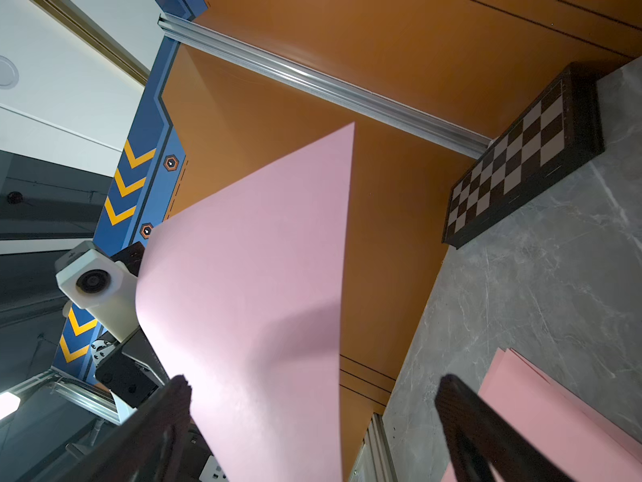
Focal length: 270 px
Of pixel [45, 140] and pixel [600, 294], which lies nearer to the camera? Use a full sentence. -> Of pixel [600, 294] and pixel [45, 140], the one nearer the lens is pixel [600, 294].
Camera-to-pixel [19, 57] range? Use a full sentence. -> Seen from the camera, pixel [19, 57] lies at a depth of 125.6cm.
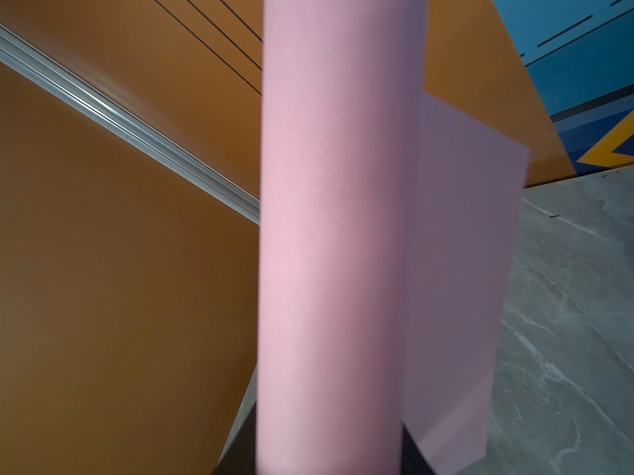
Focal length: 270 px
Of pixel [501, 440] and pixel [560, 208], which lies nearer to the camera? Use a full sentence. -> Of pixel [560, 208] and pixel [501, 440], the one nearer the lens is pixel [501, 440].
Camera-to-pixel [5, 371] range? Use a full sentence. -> Seen from the camera, pixel [5, 371] lies at a depth of 47.0cm.
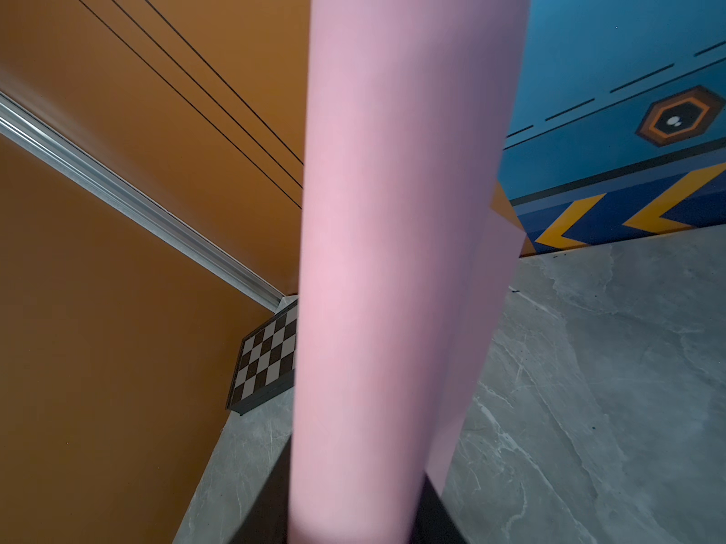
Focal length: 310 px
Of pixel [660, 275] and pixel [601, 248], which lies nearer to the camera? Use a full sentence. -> Of pixel [601, 248] and pixel [660, 275], the one nearer the lens is pixel [660, 275].
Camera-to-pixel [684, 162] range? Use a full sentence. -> Seen from the camera, pixel [684, 162] lies at a depth of 27.7cm.
